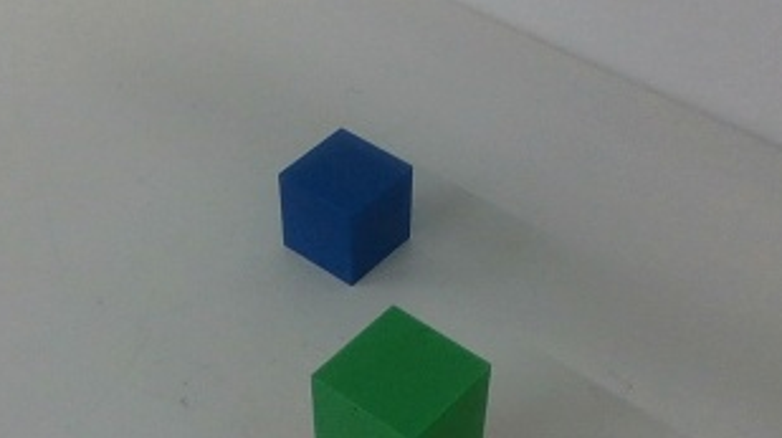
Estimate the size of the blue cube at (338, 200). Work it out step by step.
Real size ~ 7.7 cm
Edges: (285, 168), (406, 242)
Size in the image = sqrt((406 - 285)**2 + (242 - 168)**2) = 142 px
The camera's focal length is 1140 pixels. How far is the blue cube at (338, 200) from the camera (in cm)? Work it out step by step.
Distance = focal length * real size / size in the image = 1140 * 7.7 / 142 = 61.8 cm
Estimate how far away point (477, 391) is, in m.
0.435
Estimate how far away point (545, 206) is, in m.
0.638
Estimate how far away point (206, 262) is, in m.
0.613
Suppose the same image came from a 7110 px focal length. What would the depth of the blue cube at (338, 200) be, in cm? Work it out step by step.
Distance = focal length * real size / size in the image = 7110 * 7.7 / 142 = 385.5 cm
